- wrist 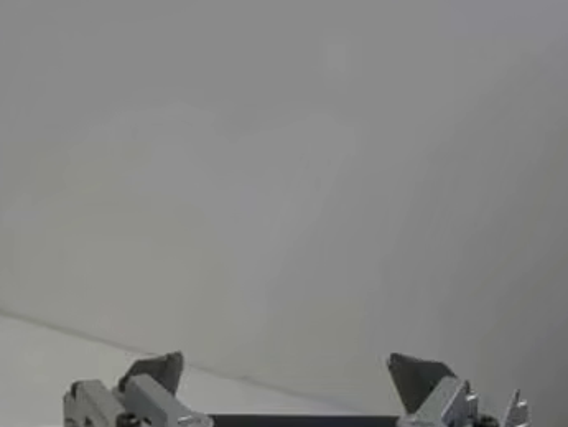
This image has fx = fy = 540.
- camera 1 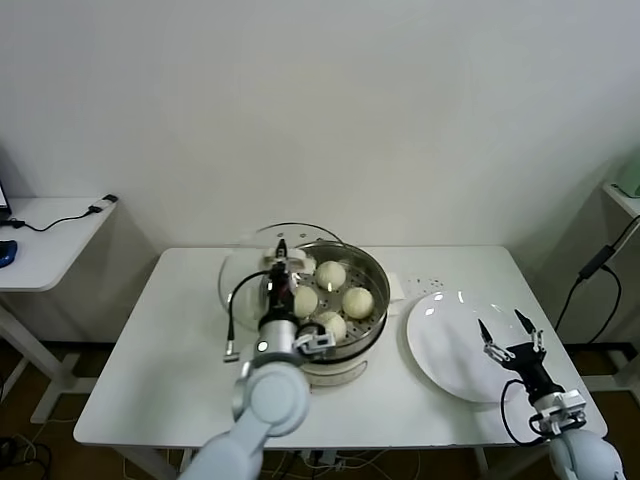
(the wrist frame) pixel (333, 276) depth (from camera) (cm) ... 59.5
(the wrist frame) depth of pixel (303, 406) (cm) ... 57.2
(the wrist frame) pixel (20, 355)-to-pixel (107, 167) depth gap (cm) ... 9.2
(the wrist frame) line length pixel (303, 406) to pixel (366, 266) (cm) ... 16.5
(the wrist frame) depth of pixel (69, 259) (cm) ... 62.9
